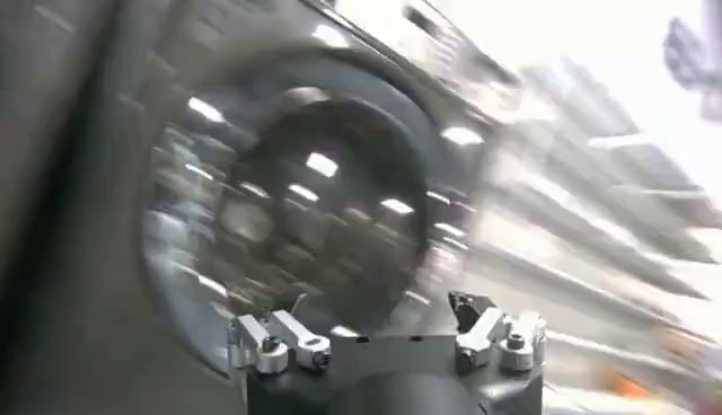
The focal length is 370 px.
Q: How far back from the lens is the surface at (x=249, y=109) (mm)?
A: 626 mm.
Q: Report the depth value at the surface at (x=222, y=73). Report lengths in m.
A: 0.59 m.
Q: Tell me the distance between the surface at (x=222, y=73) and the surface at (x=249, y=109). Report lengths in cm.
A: 7 cm.
